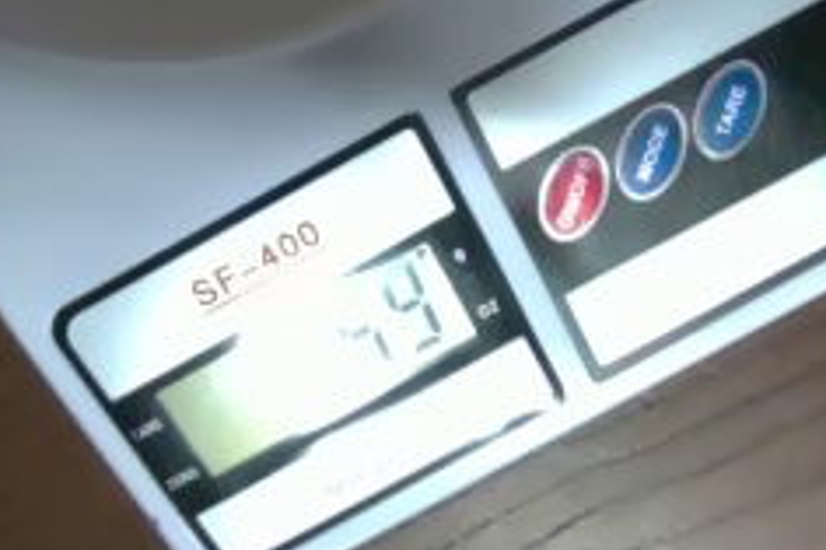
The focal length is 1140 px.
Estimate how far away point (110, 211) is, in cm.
17.5
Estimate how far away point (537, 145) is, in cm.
18.1
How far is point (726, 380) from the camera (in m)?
0.218
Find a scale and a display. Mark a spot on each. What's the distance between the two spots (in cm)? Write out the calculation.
Scale: pixel (351, 250), depth ≈ 18.3 cm
Display: pixel (344, 345), depth ≈ 18.9 cm
Difference across the image ≈ 1.5 cm
Depth difference = 18.9 - 18.3 = 0.6 cm
Straight-line distance = sqrt(difference across the image^2 + depth difference^2) = sqrt(1.5^2 + 0.6^2) = 1.6 cm
